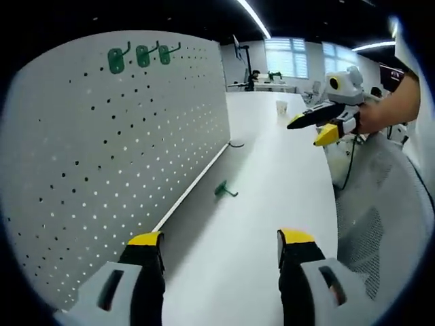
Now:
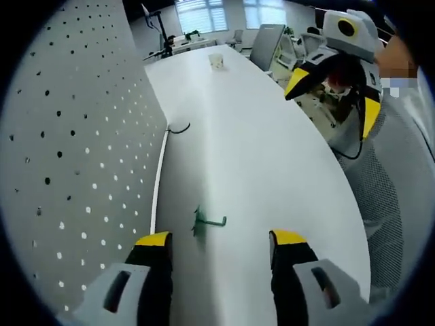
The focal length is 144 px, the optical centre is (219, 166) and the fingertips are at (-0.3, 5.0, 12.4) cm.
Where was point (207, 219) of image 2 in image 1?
[227, 189]
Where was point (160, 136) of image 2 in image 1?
[221, 144]
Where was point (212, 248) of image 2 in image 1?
[222, 204]
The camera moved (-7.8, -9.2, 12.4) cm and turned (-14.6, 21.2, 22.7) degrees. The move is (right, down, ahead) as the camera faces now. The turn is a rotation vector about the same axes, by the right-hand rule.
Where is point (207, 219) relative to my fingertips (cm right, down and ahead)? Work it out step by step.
Same point in image 1: (227, 189)
Lens distortion: small
Without the rotation = (227, 189) rotated by (14.6, -21.2, -22.7) degrees = (175, 159)
Parallax in y = 159 - 219 = -60 px
Pixels from centre = 159 - 166 = -7 px
Depth = (focal length * move down - pixels from centre * move ahead) / parallax = (144 * (-9.2) - (-7) * 12.4) / (-60) = (-1324.8 - (-86.8)) / (-60) = -1238 / (-60) = 20.6 cm
Right of the camera ≈ -1.8 cm
Down from the camera ≈ 8.0 cm
From the fingertips = (right, down, depth) - fingertips = (-1.8, 8.0, 20.6) - (-0.3, 5.0, 12.4) = (-1.5, 3.0, 8.2) cm
Between the fingers? no
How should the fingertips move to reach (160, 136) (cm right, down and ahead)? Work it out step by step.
Same point in image 1: (221, 144)
Lens distortion: too large to triangulate
Estimated depth ≈ 28.9 cm
Right of the camera ≈ -12.7 cm
Down from the camera ≈ -6.5 cm
From the fingertips = (right, down, depth) - fingertips = (-12.7, -6.5, 28.9) - (-0.3, 5.0, 12.4) = (-12.4, -11.5, 16.5) cm
Between the fingers? no
